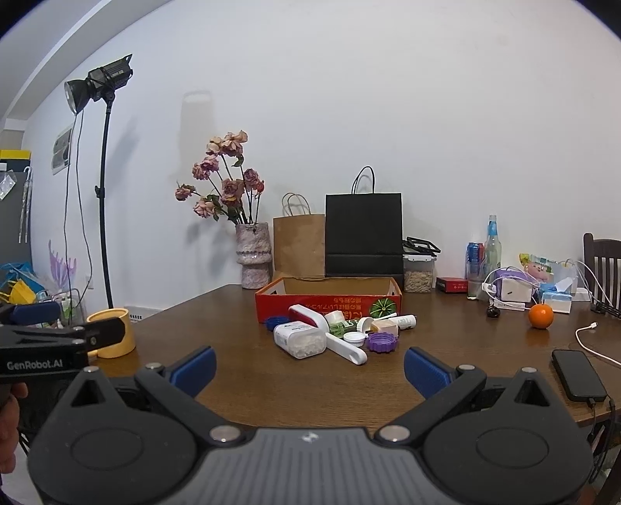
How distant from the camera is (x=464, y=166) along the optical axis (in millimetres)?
874

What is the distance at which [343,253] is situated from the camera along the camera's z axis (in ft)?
3.09

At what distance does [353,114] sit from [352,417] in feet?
3.29

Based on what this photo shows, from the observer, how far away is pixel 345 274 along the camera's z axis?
3.116 feet

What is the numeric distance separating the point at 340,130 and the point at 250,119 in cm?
38.1

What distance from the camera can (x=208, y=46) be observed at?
101.2 cm

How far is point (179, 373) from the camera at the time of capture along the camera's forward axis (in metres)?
0.09

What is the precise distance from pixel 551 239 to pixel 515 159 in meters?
0.34

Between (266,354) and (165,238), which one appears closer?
(266,354)

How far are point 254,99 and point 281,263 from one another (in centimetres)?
70.6

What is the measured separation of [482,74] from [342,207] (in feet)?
2.67

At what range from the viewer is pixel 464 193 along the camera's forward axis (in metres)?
0.89

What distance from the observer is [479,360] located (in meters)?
0.42

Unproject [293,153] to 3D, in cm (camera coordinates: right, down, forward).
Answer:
(-6.8, -48.2, 102.5)

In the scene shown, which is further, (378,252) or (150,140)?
(150,140)

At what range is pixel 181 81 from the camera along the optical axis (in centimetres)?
108.2

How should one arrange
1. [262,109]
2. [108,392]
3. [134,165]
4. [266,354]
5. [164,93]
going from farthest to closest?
[134,165]
[164,93]
[262,109]
[266,354]
[108,392]

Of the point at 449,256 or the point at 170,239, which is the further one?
the point at 170,239

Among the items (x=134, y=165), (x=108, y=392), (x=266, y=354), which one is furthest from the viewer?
(x=134, y=165)

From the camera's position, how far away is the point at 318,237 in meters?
0.99

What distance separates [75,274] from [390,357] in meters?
2.09

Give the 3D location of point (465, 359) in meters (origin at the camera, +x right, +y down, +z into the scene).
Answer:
(0.263, 0.134, 0.429)

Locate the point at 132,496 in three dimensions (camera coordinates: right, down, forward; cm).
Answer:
(-3.1, 3.7, 3.2)
